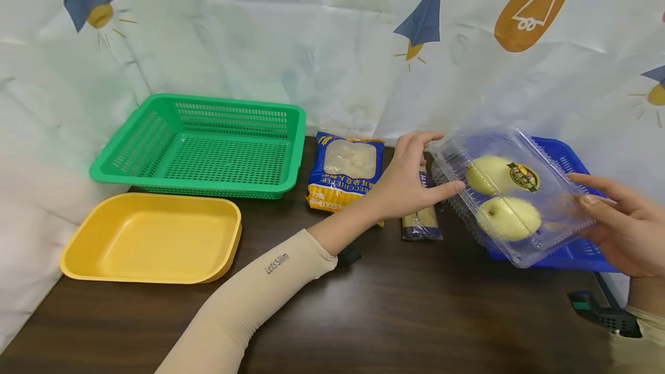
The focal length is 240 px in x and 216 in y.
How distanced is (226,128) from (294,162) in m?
0.281

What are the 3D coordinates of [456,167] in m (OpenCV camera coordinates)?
(0.173, -0.034, 0.365)

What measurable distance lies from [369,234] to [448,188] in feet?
0.769

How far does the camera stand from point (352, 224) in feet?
1.086

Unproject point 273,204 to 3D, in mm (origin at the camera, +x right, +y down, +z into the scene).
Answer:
(-150, 42, 528)

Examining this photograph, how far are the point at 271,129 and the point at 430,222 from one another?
18.10 inches

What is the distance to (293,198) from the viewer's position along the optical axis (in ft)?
1.773

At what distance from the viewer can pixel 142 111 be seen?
50.4 cm

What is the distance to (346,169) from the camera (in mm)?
559

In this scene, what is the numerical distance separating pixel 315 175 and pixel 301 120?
14.2cm

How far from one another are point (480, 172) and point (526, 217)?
0.311ft

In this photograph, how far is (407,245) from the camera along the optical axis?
1.709 ft

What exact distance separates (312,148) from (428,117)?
1.010 feet

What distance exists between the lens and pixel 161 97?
53.1 centimetres

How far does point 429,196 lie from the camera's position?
332 mm

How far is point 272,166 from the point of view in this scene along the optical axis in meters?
0.582

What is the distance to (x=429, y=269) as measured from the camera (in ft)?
1.665

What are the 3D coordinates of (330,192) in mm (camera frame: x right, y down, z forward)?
(-26, 12, 504)
